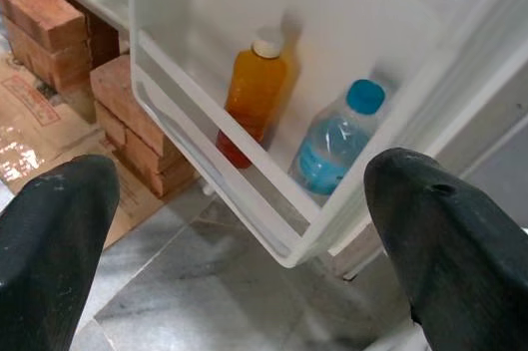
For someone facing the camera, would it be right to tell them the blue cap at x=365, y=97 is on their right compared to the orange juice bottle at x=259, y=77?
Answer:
no
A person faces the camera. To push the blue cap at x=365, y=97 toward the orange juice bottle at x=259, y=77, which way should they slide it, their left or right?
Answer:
right
